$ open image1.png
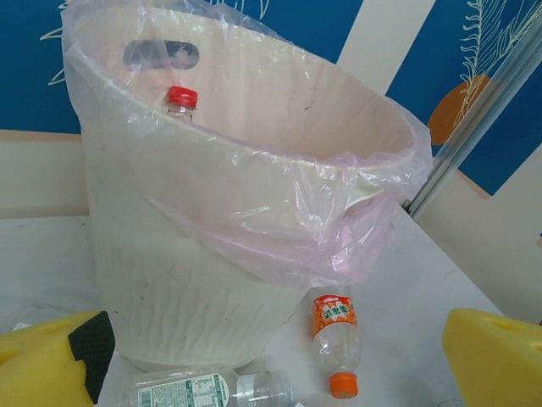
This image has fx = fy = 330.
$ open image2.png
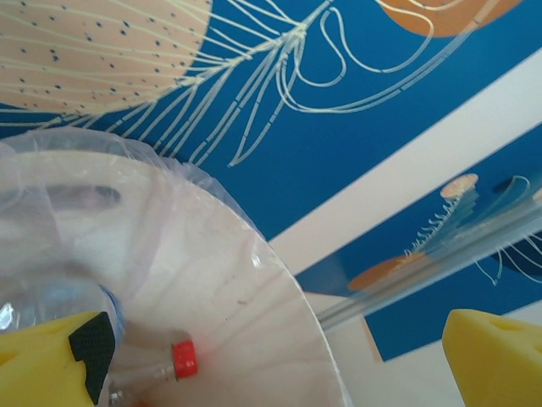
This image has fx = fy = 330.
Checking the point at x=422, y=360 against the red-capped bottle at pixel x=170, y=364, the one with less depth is the red-capped bottle at pixel x=170, y=364.
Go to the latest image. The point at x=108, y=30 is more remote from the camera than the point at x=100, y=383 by 8 cm.
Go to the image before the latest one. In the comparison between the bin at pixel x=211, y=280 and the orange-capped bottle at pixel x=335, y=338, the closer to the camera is the bin.
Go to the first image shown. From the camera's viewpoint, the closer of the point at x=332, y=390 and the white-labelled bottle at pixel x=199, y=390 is the white-labelled bottle at pixel x=199, y=390.
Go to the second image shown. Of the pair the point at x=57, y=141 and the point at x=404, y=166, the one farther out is the point at x=404, y=166.
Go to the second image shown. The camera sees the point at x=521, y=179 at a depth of 47 cm.
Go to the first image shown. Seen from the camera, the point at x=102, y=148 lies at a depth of 19 cm.
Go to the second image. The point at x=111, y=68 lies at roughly 19 cm from the camera.
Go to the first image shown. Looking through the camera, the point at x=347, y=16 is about 44 cm away.
